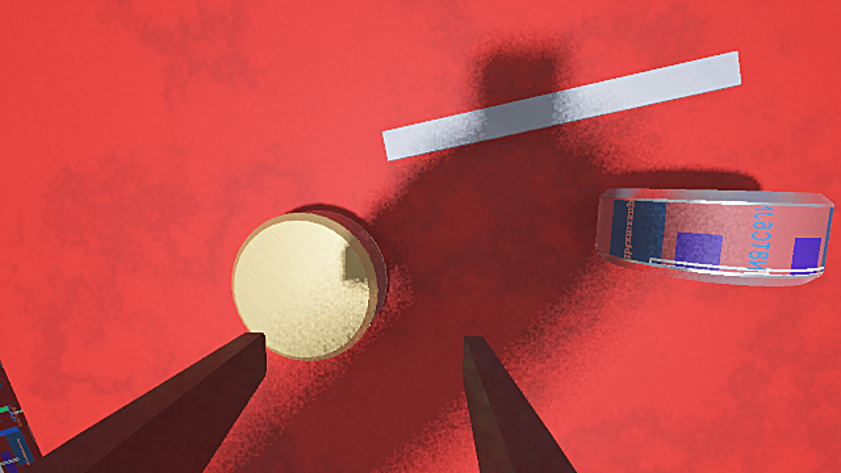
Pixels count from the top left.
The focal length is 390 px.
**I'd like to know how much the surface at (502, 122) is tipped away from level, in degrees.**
0

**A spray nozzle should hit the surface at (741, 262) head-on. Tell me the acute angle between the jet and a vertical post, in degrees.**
11

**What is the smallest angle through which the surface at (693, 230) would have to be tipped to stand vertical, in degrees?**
58

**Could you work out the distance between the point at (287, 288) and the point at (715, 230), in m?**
0.198

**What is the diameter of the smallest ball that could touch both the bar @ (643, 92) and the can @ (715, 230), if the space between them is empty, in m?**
0.042

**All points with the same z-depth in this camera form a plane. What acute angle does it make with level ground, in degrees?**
9

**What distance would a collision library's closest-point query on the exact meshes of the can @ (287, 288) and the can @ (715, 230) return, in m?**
0.114

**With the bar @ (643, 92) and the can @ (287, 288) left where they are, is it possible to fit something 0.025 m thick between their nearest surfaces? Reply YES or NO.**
YES.

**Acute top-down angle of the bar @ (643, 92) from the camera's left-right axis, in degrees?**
11

